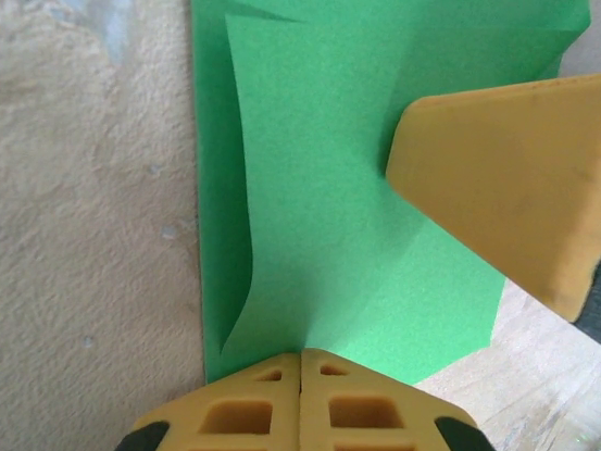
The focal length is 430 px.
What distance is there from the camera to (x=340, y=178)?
80 millimetres

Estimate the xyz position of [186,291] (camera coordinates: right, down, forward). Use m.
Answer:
(-0.019, 0.011, 0.072)

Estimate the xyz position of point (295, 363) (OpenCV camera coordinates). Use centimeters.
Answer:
(-0.1, 2.7, 8.4)

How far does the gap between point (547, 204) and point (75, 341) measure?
0.073 metres

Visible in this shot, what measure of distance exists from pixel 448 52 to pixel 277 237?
51 mm

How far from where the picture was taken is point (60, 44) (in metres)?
0.049

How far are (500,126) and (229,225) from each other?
1.81 inches

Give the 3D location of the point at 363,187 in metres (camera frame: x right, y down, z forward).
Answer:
(0.013, -0.008, 0.084)

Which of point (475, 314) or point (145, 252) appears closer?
point (145, 252)

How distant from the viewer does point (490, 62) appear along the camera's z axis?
9.4 centimetres

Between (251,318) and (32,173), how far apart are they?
1.75 inches

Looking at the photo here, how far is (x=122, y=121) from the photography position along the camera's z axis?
56 mm

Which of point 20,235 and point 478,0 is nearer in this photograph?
point 20,235

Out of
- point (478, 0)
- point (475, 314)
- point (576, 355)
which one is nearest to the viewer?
point (478, 0)

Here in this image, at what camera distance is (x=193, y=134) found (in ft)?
0.205

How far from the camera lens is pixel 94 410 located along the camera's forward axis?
0.070 meters

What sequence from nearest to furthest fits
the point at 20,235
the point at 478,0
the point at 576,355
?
the point at 20,235 → the point at 478,0 → the point at 576,355

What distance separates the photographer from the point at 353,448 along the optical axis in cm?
5.9

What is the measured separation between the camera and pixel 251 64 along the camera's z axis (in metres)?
0.062

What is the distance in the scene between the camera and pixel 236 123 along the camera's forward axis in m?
0.065

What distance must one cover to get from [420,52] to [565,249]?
1.76 inches

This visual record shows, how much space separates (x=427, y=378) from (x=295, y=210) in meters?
0.084

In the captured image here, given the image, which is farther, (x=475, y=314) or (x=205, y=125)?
(x=475, y=314)
